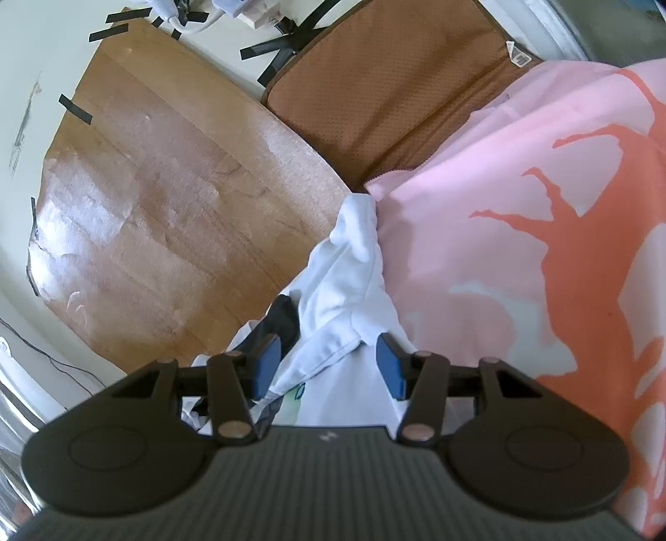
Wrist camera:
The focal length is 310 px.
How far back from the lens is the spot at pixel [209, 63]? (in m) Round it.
about 0.34 m
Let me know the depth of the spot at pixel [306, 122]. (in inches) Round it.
about 14 in
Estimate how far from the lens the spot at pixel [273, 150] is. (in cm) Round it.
about 38 cm
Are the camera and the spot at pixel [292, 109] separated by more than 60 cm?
no
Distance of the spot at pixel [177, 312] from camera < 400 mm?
no
